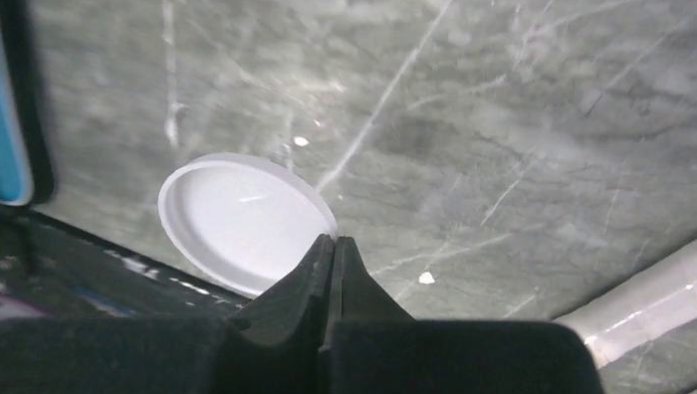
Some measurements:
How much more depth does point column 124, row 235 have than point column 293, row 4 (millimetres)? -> 125
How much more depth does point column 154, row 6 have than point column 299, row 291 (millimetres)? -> 138
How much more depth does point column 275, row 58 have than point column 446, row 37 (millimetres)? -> 32
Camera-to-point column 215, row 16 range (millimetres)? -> 221
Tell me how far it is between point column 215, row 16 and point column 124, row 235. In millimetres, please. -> 193
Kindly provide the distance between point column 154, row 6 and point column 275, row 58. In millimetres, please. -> 75
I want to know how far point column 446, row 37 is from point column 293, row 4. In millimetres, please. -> 75
